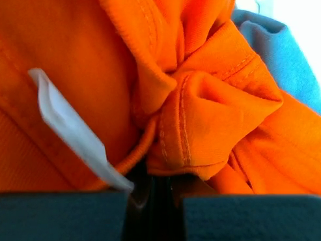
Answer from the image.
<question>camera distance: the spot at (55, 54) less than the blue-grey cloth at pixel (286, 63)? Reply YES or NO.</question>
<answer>YES</answer>
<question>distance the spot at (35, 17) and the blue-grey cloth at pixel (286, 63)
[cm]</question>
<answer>12.3 cm</answer>
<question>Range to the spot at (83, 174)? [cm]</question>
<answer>9.0 cm</answer>
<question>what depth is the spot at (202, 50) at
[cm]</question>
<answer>10.6 cm</answer>
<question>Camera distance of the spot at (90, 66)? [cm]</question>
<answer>9.0 cm</answer>
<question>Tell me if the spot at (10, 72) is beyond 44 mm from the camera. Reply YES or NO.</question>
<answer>YES</answer>
